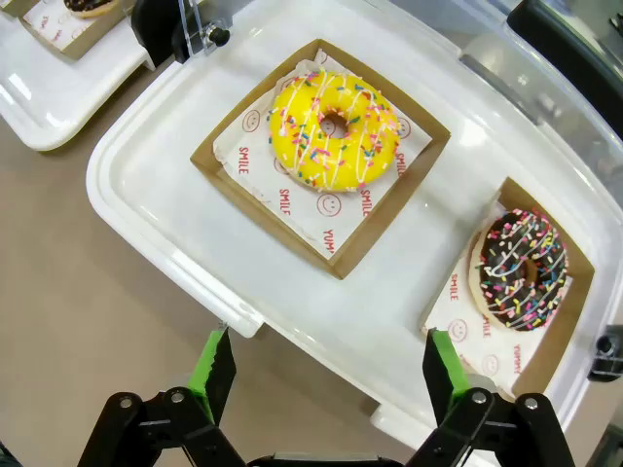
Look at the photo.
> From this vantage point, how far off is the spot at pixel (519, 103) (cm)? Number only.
28.5
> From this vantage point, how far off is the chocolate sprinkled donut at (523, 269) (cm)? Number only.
23.9
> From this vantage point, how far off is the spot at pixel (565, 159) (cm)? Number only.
29.6
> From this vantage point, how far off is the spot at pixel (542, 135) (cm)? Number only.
29.7
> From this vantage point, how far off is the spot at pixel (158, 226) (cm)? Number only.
24.3
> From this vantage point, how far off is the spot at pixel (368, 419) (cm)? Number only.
25.1
